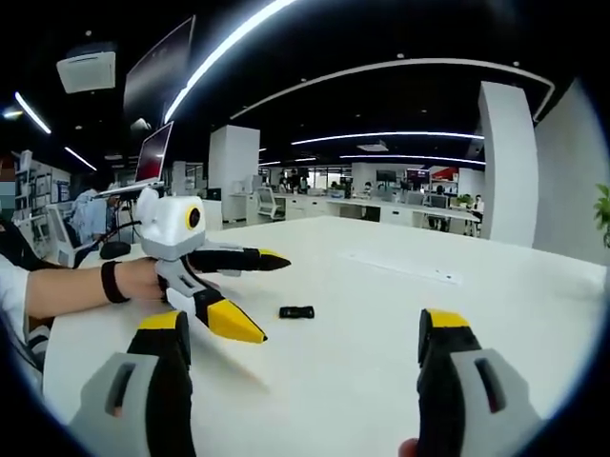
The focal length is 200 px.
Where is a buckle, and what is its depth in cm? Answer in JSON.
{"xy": [296, 311], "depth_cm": 23.2}
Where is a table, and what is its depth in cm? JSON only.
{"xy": [400, 286], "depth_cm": 30.9}
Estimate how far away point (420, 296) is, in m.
0.27
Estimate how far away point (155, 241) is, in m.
0.17
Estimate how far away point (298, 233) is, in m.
0.71
